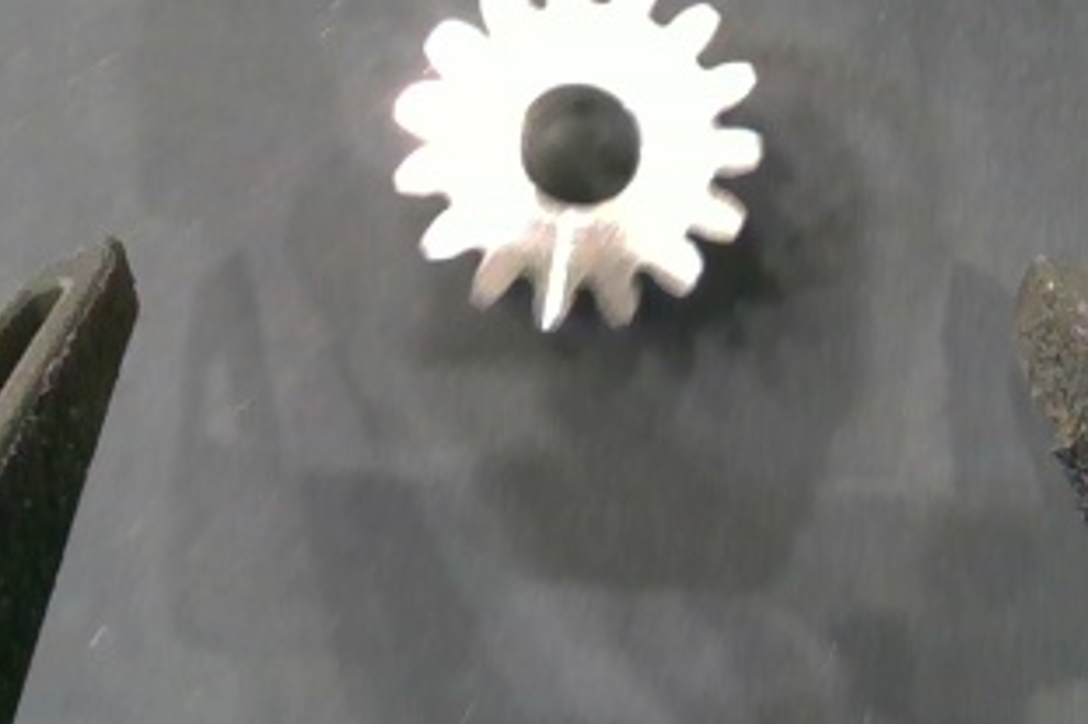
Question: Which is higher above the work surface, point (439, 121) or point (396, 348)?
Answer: point (439, 121)

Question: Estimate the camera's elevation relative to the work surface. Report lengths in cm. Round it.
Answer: roughly 16 cm

